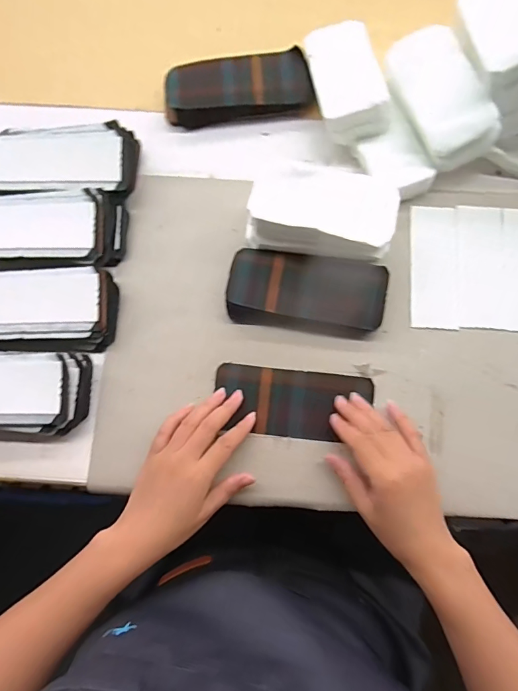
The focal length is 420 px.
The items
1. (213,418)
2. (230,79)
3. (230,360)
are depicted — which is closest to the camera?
(213,418)

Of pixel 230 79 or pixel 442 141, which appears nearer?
pixel 442 141

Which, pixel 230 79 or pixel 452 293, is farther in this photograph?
pixel 230 79

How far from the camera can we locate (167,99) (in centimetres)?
53.1

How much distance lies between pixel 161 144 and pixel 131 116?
1.93 inches

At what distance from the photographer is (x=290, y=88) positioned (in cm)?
52.7

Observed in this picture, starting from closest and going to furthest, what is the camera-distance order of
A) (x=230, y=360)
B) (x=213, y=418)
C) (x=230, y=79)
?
1. (x=213, y=418)
2. (x=230, y=360)
3. (x=230, y=79)

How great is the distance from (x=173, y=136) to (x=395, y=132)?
265 millimetres

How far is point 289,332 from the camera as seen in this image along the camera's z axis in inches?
17.82

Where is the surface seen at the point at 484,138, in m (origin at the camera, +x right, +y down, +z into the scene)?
(0.246, -0.222, 0.466)

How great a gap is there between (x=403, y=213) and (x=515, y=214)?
0.126 metres

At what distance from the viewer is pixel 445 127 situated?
0.452 metres

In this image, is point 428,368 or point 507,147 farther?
point 507,147

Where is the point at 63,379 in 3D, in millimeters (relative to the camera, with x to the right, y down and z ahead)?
(-192, 36, 420)

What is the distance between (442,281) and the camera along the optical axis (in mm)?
461

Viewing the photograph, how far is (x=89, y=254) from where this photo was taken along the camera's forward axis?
473 millimetres

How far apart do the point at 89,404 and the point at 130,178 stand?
261 mm

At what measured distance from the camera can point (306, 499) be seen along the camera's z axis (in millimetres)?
407

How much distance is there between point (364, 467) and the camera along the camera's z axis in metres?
0.364

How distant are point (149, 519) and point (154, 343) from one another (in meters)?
0.183

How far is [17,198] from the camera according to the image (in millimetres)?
498

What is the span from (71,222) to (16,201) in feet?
0.253

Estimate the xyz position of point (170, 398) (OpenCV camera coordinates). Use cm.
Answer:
(-9.2, 5.8, 43.8)
